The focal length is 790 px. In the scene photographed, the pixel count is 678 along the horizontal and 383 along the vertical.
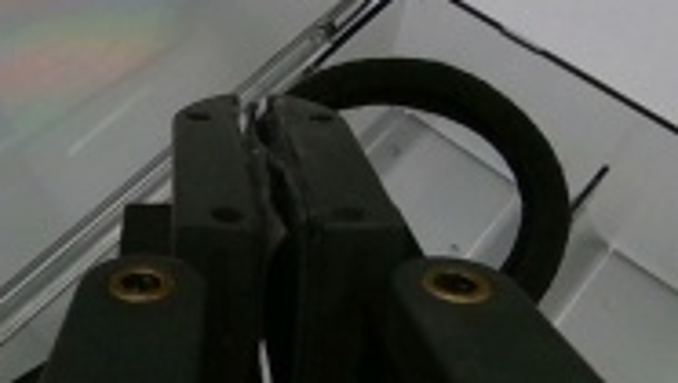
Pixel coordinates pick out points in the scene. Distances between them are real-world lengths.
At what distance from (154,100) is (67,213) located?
0.141 feet

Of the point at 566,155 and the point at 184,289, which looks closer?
the point at 184,289

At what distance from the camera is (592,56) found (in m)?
0.252

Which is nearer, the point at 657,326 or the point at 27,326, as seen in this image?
the point at 27,326

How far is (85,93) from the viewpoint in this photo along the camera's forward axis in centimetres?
21.7

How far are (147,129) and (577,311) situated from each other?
0.119 metres

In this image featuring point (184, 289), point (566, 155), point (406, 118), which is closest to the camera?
point (184, 289)

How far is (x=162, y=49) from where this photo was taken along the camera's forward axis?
0.229 m

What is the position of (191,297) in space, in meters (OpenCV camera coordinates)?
(-0.014, 0.010, 0.072)

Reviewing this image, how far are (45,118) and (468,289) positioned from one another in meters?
0.165

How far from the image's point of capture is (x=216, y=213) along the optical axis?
0.280ft

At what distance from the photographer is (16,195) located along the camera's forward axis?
196 millimetres

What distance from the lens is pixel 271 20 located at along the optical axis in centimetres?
24.2

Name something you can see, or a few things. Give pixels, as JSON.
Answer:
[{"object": "black rubber ring", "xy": [497, 147]}]

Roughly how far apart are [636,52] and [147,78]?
14.7 cm

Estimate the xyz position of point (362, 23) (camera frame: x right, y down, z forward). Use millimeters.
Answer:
(5, -39, 185)

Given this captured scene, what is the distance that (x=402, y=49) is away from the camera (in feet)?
0.681

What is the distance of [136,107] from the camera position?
0.712 feet
